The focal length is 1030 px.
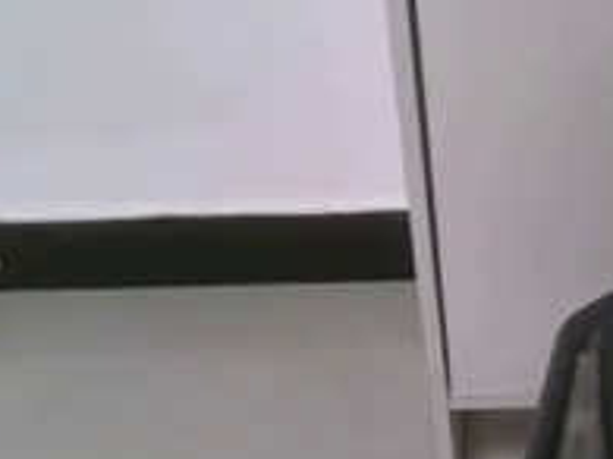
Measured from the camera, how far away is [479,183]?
0.48 metres

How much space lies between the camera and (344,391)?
0.78 m

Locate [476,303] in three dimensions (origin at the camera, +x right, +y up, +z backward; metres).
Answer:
(0.087, -0.038, -0.531)

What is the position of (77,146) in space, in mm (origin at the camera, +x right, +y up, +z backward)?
(-162, 57, -824)

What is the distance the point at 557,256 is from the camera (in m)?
0.51

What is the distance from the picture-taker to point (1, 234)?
872mm

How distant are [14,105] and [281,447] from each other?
307 mm

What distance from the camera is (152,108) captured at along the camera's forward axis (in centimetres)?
79.5

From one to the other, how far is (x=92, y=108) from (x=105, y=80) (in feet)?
0.09

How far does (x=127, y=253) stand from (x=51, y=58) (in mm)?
163

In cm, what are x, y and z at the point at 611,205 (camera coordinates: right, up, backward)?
(14.5, 1.3, -48.2)

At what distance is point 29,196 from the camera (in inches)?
33.74

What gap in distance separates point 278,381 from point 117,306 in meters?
0.16

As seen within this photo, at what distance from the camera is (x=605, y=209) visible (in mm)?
484

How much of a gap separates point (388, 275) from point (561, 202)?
370 mm

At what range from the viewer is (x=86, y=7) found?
0.76 m

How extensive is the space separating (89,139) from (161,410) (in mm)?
204

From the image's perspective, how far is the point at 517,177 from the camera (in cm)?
47.9
